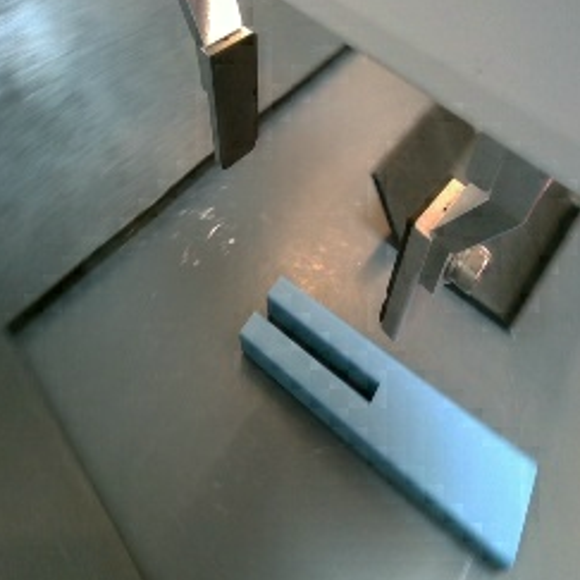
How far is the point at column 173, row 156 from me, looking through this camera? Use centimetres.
approx. 27.7 centimetres

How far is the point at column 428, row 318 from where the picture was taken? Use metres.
approx. 0.232 metres

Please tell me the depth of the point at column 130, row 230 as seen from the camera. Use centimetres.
approx. 26.5 centimetres

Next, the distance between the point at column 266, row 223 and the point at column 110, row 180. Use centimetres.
approx. 10.9 centimetres

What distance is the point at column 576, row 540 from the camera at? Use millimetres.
approx. 174 millimetres

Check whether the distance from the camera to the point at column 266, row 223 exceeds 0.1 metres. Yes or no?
yes

